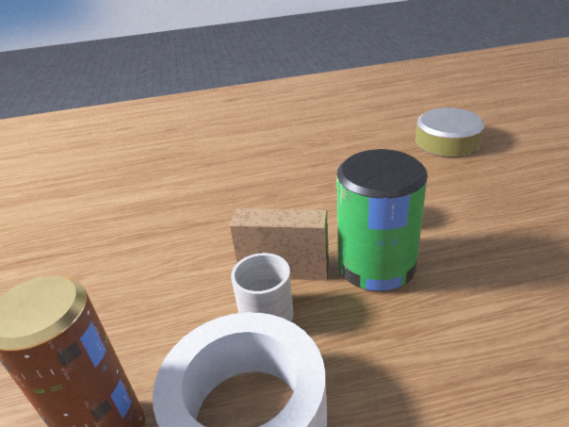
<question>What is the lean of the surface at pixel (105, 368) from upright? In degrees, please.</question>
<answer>About 0°.</answer>
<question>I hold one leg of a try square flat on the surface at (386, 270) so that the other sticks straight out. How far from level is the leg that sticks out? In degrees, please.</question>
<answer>About 0°.</answer>
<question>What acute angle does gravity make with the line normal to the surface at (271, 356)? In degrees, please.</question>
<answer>About 90°.</answer>
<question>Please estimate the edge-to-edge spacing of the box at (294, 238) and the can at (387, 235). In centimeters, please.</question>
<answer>About 1 cm.</answer>
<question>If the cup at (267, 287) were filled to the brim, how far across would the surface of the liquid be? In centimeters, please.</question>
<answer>About 4 cm.</answer>
